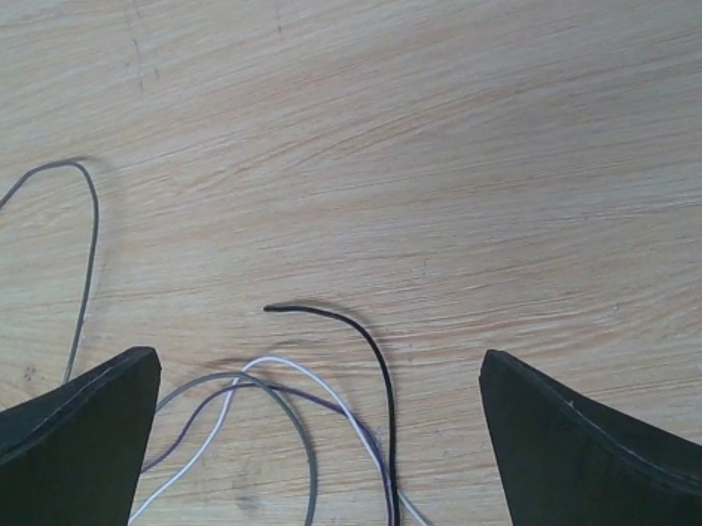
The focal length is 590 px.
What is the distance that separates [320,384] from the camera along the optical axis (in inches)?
11.38

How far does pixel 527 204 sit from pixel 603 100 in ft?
0.209

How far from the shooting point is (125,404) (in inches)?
4.78

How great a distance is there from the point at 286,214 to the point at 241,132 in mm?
64

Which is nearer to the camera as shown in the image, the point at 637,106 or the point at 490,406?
the point at 490,406

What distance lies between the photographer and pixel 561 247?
27.5 centimetres

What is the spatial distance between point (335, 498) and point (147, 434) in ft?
0.509

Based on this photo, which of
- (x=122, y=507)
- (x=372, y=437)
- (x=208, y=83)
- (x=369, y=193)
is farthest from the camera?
(x=208, y=83)

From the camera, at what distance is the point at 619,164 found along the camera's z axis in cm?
27.9

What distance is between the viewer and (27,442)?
0.270 ft

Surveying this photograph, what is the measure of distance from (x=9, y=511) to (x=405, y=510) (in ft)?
0.694

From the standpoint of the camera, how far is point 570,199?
281 millimetres

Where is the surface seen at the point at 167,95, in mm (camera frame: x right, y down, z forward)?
(-118, -107, 376)

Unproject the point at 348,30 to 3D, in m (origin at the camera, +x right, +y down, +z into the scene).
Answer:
(-0.002, -0.136, 0.349)

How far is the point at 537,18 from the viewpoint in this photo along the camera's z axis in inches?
12.38

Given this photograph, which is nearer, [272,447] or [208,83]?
[272,447]

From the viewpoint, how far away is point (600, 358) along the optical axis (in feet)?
0.839

